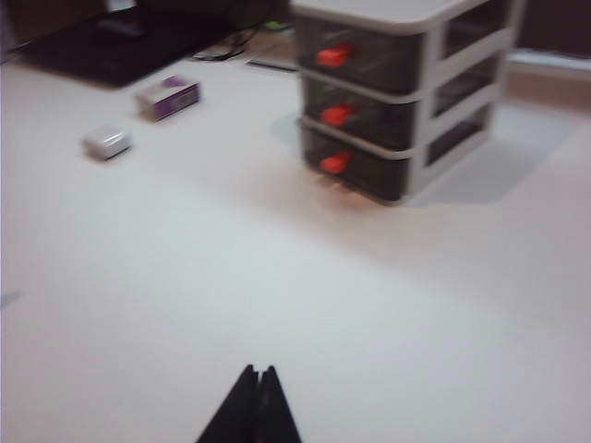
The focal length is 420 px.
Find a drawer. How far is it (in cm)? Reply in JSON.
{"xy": [388, 124], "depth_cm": 33.8}
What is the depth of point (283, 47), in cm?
73.1
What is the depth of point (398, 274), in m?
0.322
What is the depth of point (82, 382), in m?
0.282
